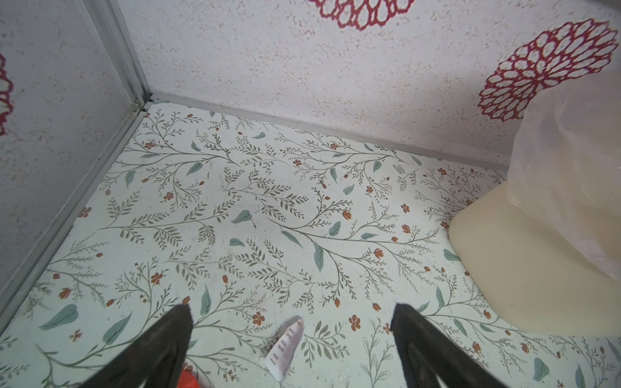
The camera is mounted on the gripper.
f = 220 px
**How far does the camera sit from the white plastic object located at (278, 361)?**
0.249 m

